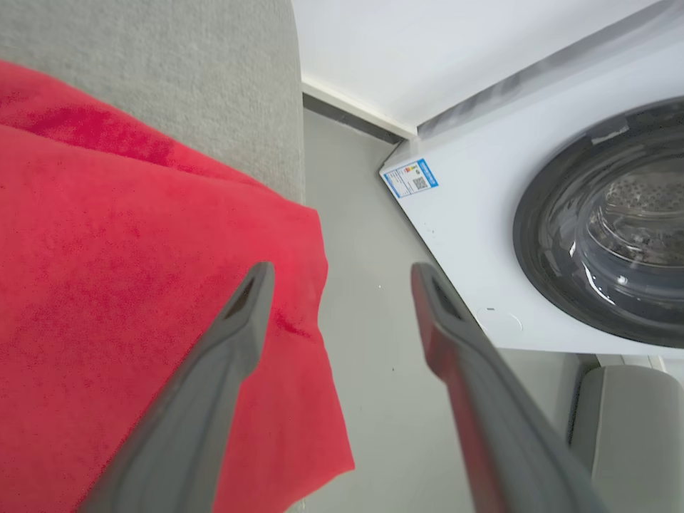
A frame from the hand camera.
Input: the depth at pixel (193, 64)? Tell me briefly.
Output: Estimated at 19.6 cm.
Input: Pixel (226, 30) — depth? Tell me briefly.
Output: 21.9 cm from the camera.
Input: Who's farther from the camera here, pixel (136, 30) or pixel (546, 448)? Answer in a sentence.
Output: Pixel (136, 30) sits farther back.
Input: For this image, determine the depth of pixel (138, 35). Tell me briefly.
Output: Approximately 17.4 cm.
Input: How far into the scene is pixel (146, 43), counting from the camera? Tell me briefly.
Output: Looks like 17.7 cm.
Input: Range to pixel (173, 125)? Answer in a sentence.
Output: Its depth is about 18.0 cm.
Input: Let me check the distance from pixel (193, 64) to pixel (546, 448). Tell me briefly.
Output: Around 23.3 cm, point to point.
